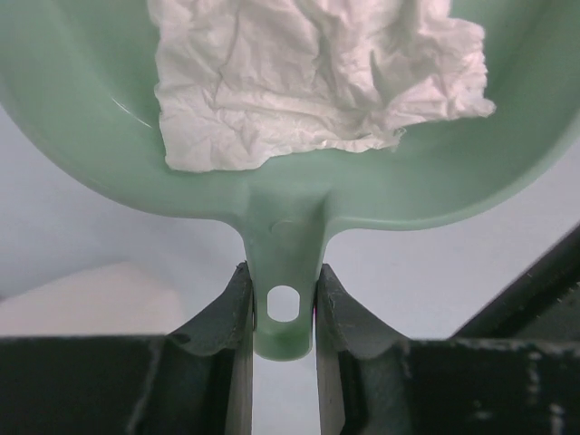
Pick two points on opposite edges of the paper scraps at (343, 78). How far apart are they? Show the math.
True size ≈ 10.2 cm
Opposite edges: (156, 86), (486, 73)
Size in the image = √((486 − 156)² + (86 − 73)²) = 330 px
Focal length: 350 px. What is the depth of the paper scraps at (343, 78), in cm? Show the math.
Distance from the camera = focal length × true size / size in the image = 350 × 10.2 / 330 = 10.8 cm
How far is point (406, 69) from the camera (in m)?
0.11
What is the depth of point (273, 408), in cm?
43.1
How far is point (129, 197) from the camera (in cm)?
11.0
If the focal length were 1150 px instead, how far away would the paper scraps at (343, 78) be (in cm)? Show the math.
Distance from the camera = focal length × true size / size in the image = 1150 × 10.2 / 330 = 35.5 cm
